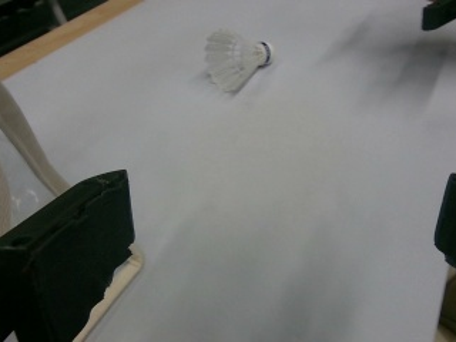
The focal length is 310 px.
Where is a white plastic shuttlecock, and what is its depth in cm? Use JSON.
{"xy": [237, 54], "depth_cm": 34.0}
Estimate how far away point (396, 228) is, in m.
0.237
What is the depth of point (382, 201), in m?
0.252
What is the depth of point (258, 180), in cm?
26.7
